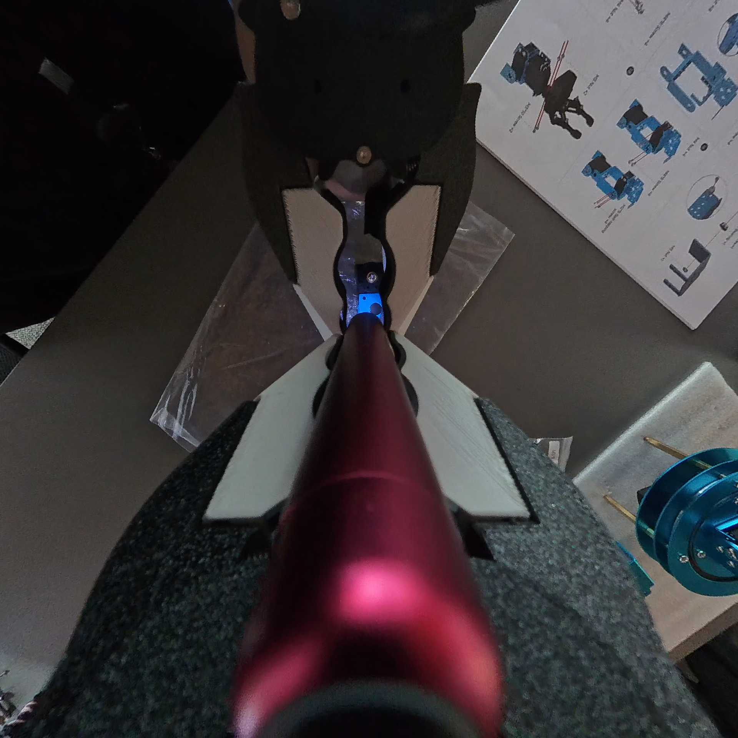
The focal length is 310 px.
Operator: How far off is the smooth magenta aluminium screwdriver at <360, 478> from whoever took this picture? Answer in inches.
Robot: 2.1 inches
Operator: For this image, determine the depth of the spot at <490, 95>. Answer in inches.
Robot: 8.9 inches
Operator: What distance is the spot at <658, 430> from the camera at? Answer in inches.
Robot: 11.8 inches
Operator: The spot at <201, 468> and the spot at <522, 247>: how much farther off is the second one? Answer in inches.
Robot: 7.2 inches
